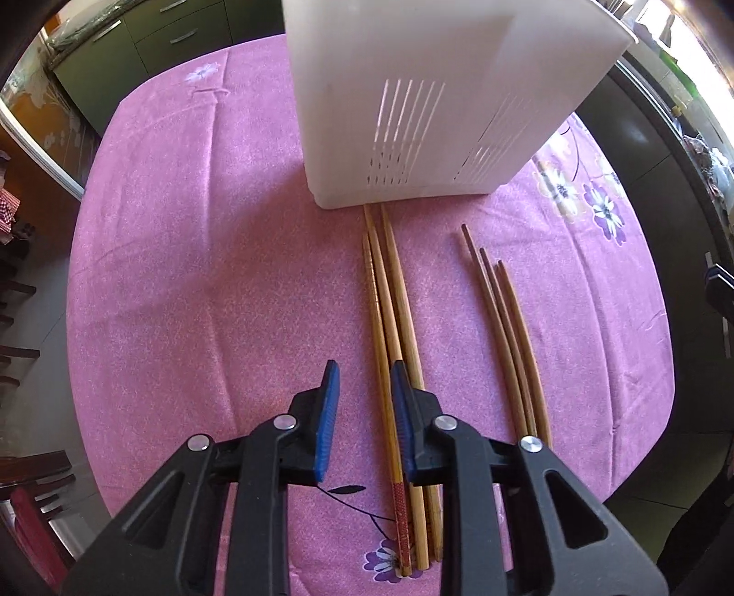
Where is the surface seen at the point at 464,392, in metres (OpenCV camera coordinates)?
(0.058, 0.053, 0.150)

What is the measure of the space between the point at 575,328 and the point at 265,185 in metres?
0.24

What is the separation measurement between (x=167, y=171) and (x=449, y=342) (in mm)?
239

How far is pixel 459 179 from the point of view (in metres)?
0.15

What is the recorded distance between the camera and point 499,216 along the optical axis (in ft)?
0.58

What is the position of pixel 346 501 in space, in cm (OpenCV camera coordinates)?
(-1.0, 11.4, 13.0)

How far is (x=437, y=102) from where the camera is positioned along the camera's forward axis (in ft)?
0.29

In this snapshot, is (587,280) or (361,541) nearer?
(361,541)

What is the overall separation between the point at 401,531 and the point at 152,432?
0.17 meters

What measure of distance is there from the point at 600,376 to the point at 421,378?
160mm

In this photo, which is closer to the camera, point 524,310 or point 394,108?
point 394,108

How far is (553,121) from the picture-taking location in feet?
0.32

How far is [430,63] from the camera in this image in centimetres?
6.8

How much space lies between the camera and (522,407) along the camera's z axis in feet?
0.48

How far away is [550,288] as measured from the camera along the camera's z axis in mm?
170

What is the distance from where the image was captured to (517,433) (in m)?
0.15

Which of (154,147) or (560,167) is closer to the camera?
(154,147)
